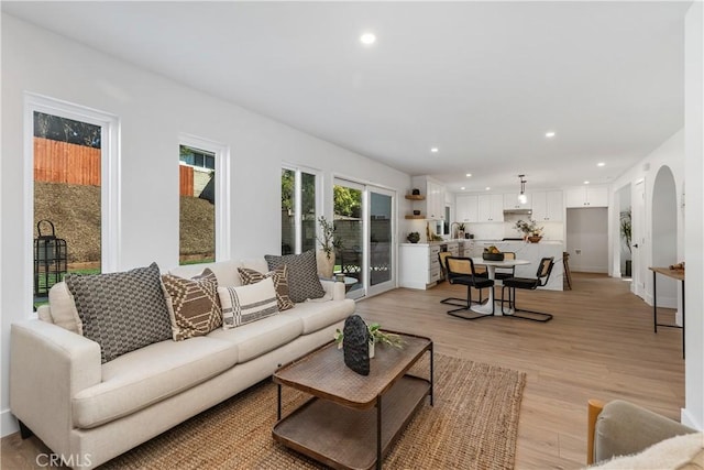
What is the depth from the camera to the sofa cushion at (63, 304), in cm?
188.1
